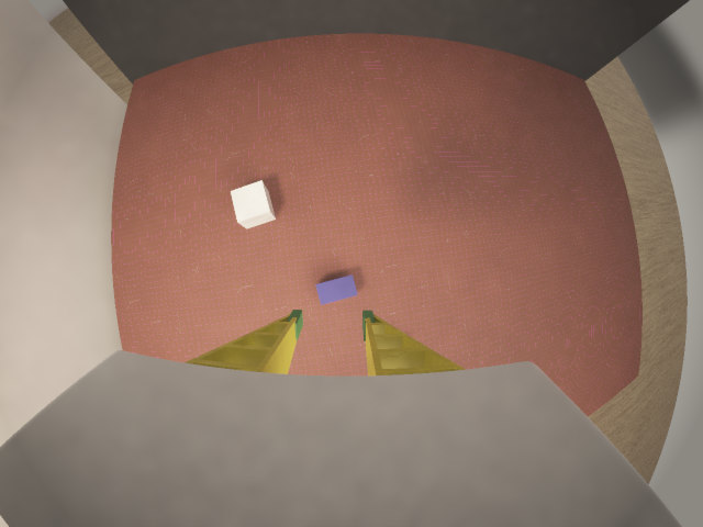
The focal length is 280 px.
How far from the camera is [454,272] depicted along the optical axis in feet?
1.46

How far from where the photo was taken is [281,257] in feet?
1.38

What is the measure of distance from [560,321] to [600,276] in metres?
0.19

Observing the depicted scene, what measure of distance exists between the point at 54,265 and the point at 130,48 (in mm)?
458

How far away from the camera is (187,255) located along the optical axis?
0.40m

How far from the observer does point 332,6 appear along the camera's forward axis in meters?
0.38

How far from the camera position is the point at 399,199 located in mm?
444

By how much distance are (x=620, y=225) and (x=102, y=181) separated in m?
1.32

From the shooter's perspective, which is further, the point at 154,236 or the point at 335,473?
the point at 154,236

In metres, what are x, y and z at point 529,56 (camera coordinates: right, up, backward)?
(0.498, 0.578, -0.506)

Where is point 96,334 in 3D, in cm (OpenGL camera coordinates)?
(-52.3, -14.5, -38.4)

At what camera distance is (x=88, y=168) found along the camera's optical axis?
0.38 m

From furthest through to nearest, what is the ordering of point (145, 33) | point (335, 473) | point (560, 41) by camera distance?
point (560, 41) > point (145, 33) > point (335, 473)

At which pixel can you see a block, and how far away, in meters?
[336,290], 0.386 meters

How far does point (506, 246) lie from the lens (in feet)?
1.50

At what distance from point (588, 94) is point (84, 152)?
138.2cm

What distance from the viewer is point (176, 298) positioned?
0.40 m

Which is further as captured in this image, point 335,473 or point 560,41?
point 560,41
